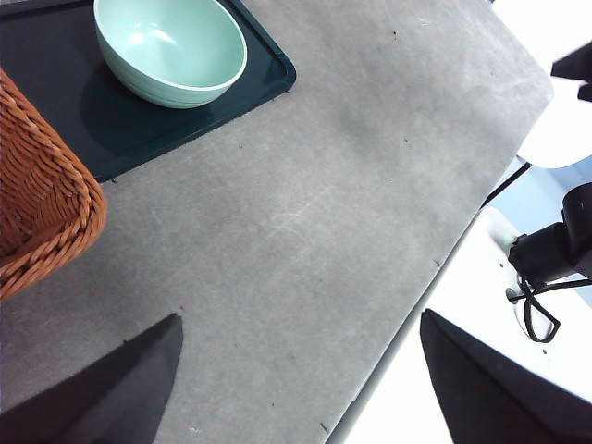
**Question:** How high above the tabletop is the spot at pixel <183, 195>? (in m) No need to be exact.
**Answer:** Its height is 0.00 meters.

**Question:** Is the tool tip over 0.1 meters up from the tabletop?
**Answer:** Yep

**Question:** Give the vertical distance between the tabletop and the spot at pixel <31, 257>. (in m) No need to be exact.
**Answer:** Its height is 0.06 meters.

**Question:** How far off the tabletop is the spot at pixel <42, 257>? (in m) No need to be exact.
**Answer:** It's 0.06 meters up.

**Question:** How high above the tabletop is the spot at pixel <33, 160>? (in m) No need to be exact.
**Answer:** It's 0.05 meters up.

